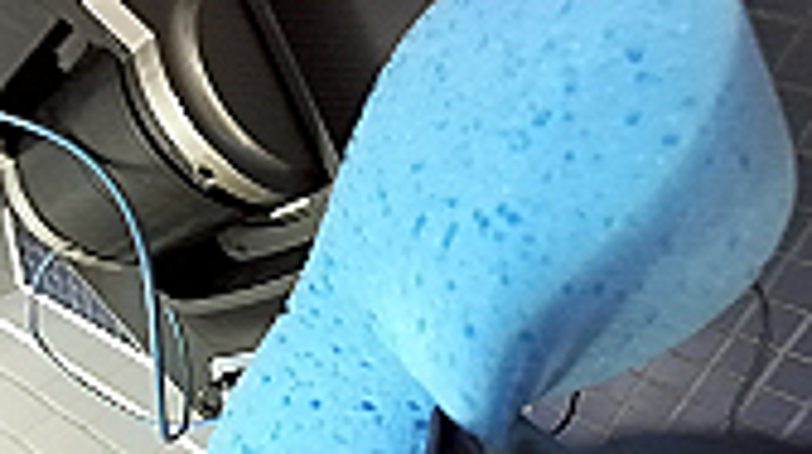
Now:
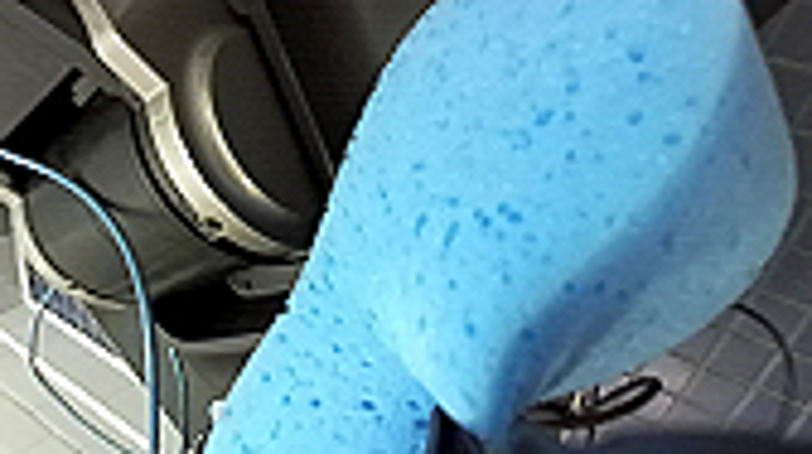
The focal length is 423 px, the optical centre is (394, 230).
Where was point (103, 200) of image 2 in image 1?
[99, 157]
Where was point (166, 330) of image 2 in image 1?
[165, 291]
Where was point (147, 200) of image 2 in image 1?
[141, 152]
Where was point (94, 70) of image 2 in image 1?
[80, 21]
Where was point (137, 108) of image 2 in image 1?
[126, 60]
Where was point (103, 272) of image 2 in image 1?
[103, 233]
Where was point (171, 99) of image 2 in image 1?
[160, 50]
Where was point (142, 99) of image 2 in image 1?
[130, 50]
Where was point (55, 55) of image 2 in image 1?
[41, 7]
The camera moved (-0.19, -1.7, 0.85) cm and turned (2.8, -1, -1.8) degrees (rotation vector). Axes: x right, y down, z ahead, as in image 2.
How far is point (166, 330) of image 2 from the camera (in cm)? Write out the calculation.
Match in image 1: (165, 291)
Lens distortion: small
Corrected for the turn = (165, 291) rotated by (-2.8, 1, 1.8) degrees = (171, 304)
Shift in y = 304 - 330 = -26 px
Pixels from centre = 304 - 230 = 74 px
Depth = (focal length * move down - pixels from centre * move ahead) / shift = (423 * (-1.7) - 74 * 0.85) / (-26) = (-719.1 - 62.9) / (-26) = -782 / (-26) = 30.1 cm
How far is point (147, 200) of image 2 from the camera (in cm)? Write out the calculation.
Match in image 1: (141, 152)
Lens distortion: small
Corrected for the turn = (141, 152) rotated by (-2.8, 1, 1.8) degrees = (155, 166)
Shift in y = 166 - 200 = -34 px
Pixels from centre = 166 - 230 = -64 px
Depth = (focal length * move down - pixels from centre * move ahead) / shift = (423 * (-1.7) - (-64) * 0.85) / (-34) = (-719.1 - (-54.4)) / (-34) = -664.7 / (-34) = 19.6 cm
